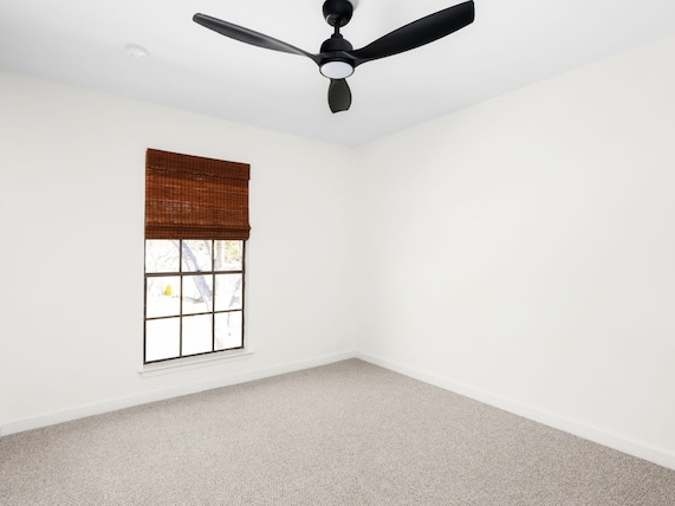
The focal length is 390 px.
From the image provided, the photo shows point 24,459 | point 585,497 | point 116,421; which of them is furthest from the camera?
point 116,421

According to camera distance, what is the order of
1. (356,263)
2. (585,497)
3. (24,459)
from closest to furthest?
(585,497) → (24,459) → (356,263)

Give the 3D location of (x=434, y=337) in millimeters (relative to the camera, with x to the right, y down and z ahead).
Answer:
(955, 831, 3838)

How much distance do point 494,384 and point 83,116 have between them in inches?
157

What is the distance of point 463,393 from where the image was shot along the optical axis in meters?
3.53

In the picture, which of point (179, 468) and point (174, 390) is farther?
point (174, 390)

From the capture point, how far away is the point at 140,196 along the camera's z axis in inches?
133

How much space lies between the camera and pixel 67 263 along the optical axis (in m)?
3.07

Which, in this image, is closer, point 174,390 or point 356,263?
point 174,390

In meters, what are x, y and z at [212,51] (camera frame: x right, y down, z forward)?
(-0.81, -1.30, 2.56)

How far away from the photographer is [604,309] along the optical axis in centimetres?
265

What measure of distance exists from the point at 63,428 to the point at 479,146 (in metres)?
3.98

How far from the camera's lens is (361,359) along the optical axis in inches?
185

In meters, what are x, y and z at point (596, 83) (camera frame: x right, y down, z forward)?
(1.79, -1.17, 2.67)

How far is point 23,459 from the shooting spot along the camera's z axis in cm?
250

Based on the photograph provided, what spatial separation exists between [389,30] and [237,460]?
2.76 m

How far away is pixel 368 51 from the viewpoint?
1966 millimetres

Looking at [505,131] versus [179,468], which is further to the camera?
[505,131]

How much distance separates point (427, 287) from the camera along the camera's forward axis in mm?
3914

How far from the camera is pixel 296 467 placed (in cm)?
239

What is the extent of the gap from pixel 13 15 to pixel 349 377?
3.72m

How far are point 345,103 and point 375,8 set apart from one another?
22.6 inches

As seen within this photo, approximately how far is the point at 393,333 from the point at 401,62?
274 centimetres
